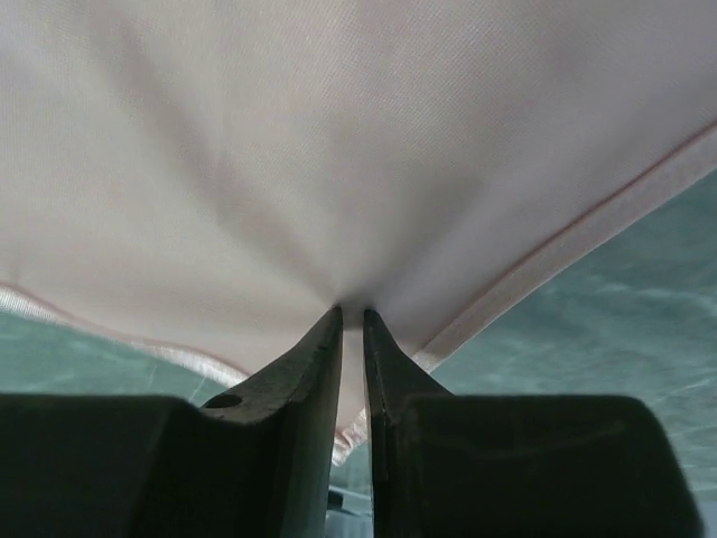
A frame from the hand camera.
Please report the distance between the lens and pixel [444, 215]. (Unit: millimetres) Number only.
108

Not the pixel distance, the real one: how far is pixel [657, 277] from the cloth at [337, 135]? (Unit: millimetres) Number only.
93

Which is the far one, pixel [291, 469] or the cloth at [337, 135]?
cloth at [337, 135]

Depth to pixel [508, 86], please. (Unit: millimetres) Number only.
81

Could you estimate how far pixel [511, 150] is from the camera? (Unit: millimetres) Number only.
92

